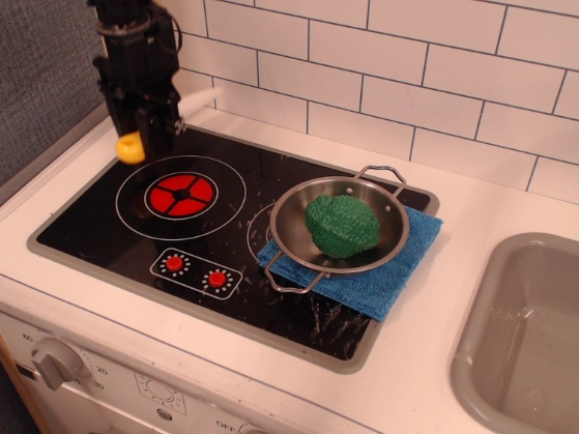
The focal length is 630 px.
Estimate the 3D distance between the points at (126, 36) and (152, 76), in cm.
4.2
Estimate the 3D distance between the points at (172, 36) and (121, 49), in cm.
4.3
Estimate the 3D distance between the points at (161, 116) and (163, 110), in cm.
0.7
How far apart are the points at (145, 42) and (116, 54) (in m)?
0.024
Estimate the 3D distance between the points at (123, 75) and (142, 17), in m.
0.046
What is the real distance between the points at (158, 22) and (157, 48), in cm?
1.9
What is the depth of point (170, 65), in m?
0.497
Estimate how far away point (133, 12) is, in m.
0.449
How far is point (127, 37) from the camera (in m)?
0.457
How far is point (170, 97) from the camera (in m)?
0.468
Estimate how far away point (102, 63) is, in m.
0.513
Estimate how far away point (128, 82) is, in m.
0.482
